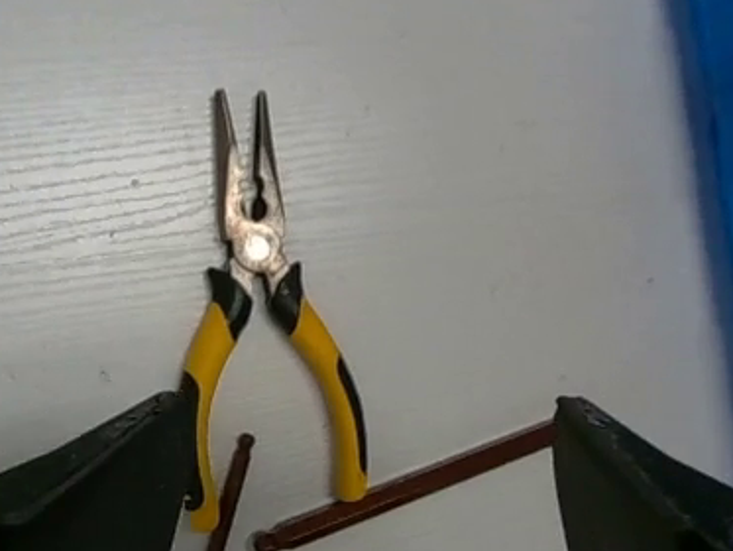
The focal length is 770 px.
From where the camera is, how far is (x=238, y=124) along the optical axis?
1.006 feet

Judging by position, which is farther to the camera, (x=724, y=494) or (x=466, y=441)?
(x=466, y=441)

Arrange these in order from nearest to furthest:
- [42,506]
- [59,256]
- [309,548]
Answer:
[42,506]
[59,256]
[309,548]

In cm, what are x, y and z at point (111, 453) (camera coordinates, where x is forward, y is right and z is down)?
(11.1, -3.7, 2.6)

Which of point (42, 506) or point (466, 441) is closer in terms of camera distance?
point (42, 506)

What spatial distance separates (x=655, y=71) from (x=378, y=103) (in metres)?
0.154

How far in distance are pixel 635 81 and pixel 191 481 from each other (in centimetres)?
28.0

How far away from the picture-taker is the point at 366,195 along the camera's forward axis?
0.325 meters

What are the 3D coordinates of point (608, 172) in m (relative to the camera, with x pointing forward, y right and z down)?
(0.373, 0.117, -0.050)

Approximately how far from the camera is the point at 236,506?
0.977ft

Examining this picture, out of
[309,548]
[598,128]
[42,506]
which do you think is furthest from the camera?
[598,128]

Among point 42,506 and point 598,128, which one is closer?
point 42,506

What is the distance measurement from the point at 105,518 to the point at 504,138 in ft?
0.918

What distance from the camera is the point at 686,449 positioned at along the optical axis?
38.4cm

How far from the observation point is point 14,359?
0.273 metres

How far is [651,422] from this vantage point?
37.7cm

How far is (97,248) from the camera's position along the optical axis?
11.24 inches

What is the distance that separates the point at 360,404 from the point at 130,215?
4.48 inches

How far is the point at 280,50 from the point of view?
1.033 ft

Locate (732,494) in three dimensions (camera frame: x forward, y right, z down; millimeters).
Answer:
(90, 44, 27)

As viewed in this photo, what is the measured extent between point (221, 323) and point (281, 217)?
0.157 ft

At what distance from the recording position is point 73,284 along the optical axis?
0.924 feet
